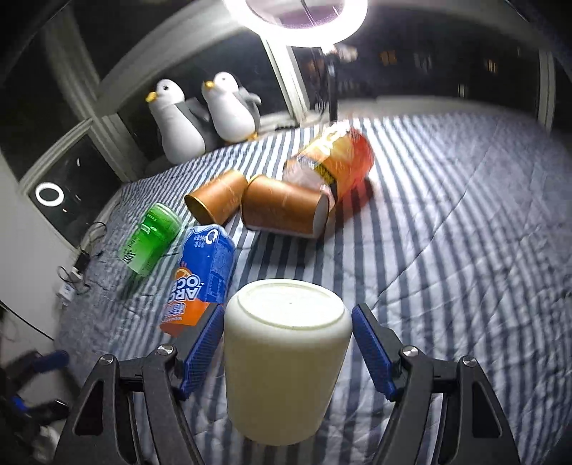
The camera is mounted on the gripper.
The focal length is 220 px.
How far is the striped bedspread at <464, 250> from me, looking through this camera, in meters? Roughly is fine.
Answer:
around 0.18 m
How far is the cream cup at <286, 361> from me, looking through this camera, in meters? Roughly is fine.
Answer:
around 0.09 m
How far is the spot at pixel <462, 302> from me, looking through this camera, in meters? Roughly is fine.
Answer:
around 0.16 m
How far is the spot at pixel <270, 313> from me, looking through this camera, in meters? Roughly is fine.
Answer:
around 0.10 m
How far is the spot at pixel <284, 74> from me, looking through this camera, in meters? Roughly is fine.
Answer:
around 0.43 m
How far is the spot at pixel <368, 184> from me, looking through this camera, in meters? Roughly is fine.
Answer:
around 0.29 m
